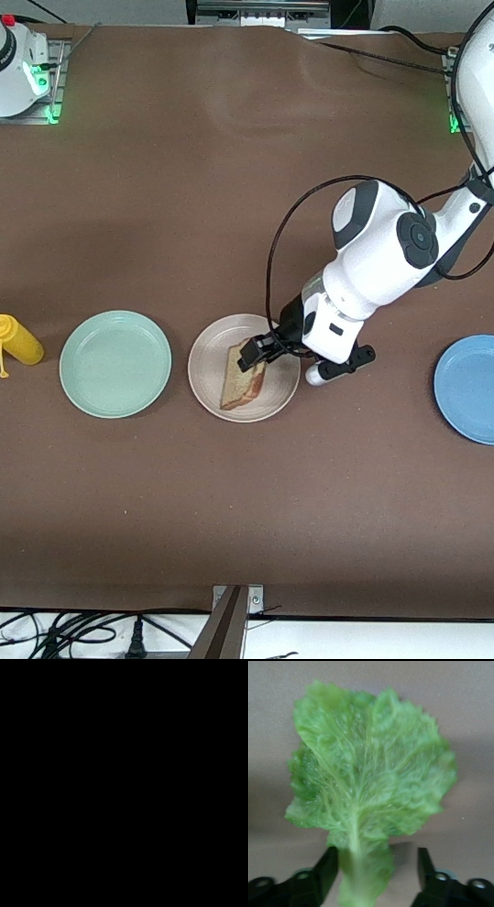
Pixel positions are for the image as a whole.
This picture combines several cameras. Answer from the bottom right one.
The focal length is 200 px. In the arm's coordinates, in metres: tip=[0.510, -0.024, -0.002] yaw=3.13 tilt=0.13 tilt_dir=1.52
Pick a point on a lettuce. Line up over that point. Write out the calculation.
Lettuce: at (365, 779)
Going straight down, the gripper lands at: (379, 857)
Gap right in the image ≈ -0.006 m
Gap up in the image ≈ 0.070 m
Image right, in the arm's axes = (cos(yaw), sin(yaw)) = (cos(3.13), sin(3.13)) = (-1.000, 0.012)
Image up, in the arm's axes = (-sin(yaw), cos(yaw)) = (-0.012, -1.000)
Move = gap right · image right + gap up · image up = -0.006 · (-1.000, 0.012) + 0.070 · (-0.012, -1.000) = (0.005, -0.070) m
Goal = tip + move = (0.510, -0.024) + (0.005, -0.070) = (0.515, -0.094) m
Distance to move = √(0.005² + (-0.070)²) = 0.070 m
Already lined up (within 0.02 m)? 0.070 ≥ 0.02, so no
